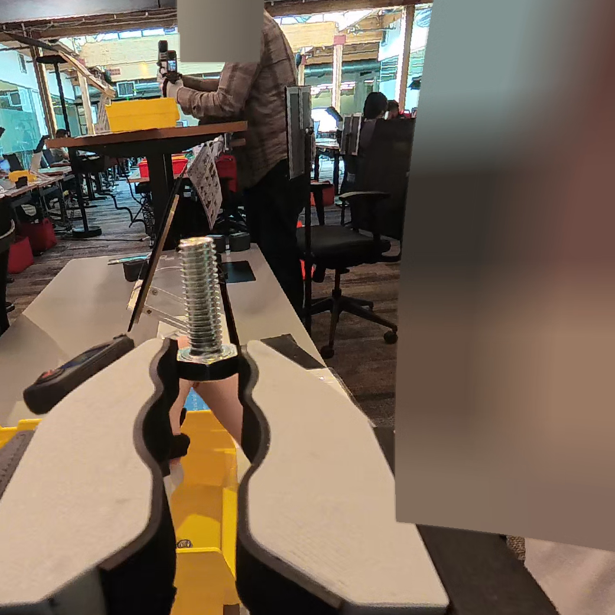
Using depth, how far is the point at column 290, row 399 from the point at column 43, row 581 (m)? Answer in JSON.
Answer: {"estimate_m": 0.059}
Distance from camera to the point at column 329, row 488: does it exceed 0.1 m? Answer in JSON.
Answer: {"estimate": false}
What is the direct line distance between the point at column 1, row 220 and the point at column 140, row 485 (m)? Answer in JSON.
Answer: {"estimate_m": 1.432}
In this picture, how far from the camera is the point at column 43, row 581 (m)? Answer in JSON.
Answer: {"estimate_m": 0.055}
what is distance between the point at column 329, row 488 and the point at column 315, row 455
In m, please. Answer in JSON.
Answer: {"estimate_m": 0.008}
Please tell me the depth of the point at column 315, row 455 as seen from the camera. In m, please. Answer in JSON.
Answer: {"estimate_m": 0.087}
